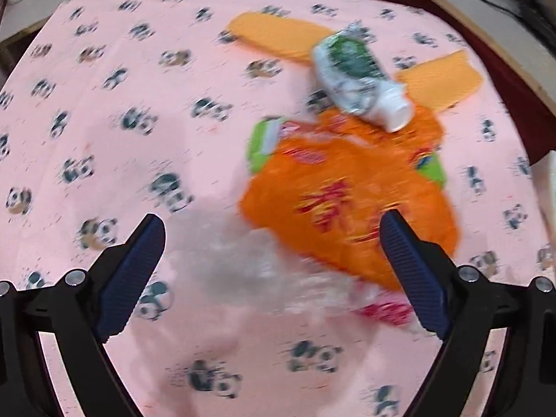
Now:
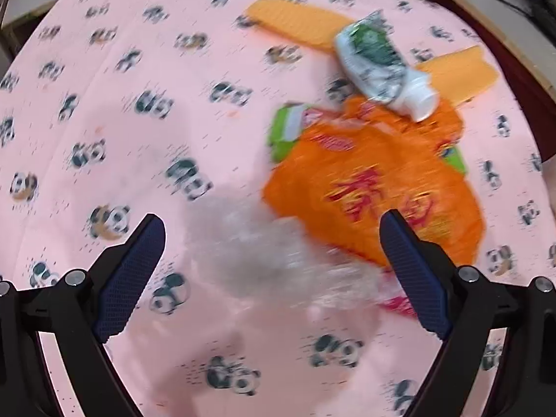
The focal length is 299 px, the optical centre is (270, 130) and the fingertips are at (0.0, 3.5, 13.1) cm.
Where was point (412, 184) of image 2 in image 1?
[382, 195]
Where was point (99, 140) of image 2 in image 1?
[88, 156]
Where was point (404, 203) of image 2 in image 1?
[373, 214]
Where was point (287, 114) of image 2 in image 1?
[266, 128]
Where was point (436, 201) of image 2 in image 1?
[406, 212]
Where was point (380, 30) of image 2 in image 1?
[359, 41]
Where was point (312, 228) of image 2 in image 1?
[284, 238]
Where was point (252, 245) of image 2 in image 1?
[226, 255]
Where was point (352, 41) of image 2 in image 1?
[330, 53]
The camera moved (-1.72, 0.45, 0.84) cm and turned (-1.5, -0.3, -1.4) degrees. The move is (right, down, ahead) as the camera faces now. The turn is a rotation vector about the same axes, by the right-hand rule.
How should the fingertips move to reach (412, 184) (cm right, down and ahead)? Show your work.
Same point in image 1: (382, 195)
Lens distortion: too large to triangulate
Depth ≈ 16.2 cm
Right of the camera ≈ 8.5 cm
Down from the camera ≈ 3.3 cm
Offset = (right, down, depth) - fingertips = (8.5, 3.3, 16.2) - (0.0, 3.5, 13.1) = (8.5, -0.2, 3.1) cm
Would closing now pinch that exact spot? no
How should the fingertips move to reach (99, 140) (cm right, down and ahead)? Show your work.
Same point in image 1: (88, 156)
Lens distortion: too large to triangulate
Depth ≈ 23.4 cm
Right of the camera ≈ -15.1 cm
Down from the camera ≈ 0.9 cm
Offset = (right, down, depth) - fingertips = (-15.1, 0.9, 23.4) - (0.0, 3.5, 13.1) = (-15.1, -2.6, 10.3) cm
Would closing now pinch that exact spot? no
